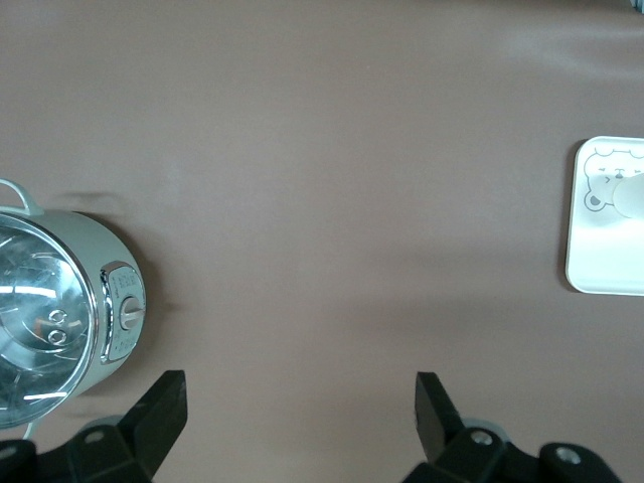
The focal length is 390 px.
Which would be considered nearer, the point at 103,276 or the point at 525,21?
the point at 103,276

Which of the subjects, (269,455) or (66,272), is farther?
(269,455)

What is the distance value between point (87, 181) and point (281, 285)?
31.1 cm

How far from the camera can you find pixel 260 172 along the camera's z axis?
1.800ft

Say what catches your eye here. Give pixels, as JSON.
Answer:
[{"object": "cup", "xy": [630, 196]}]

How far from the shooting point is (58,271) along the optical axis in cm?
47.7

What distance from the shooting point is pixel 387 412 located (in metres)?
0.567

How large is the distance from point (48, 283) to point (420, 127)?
0.525 meters

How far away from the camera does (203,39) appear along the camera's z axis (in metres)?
0.538

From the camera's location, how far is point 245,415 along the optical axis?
1.859 ft

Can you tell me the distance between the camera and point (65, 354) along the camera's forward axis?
478mm

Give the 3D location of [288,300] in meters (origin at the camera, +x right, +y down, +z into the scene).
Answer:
(-0.053, 0.078, 0.558)

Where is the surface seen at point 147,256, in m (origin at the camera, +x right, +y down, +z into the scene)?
(-0.253, 0.015, 0.554)

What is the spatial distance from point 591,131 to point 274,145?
0.450 meters

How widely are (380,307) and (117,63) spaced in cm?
50.4

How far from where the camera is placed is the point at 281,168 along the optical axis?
548 millimetres

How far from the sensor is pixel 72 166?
546mm

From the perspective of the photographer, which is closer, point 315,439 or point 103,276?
point 103,276
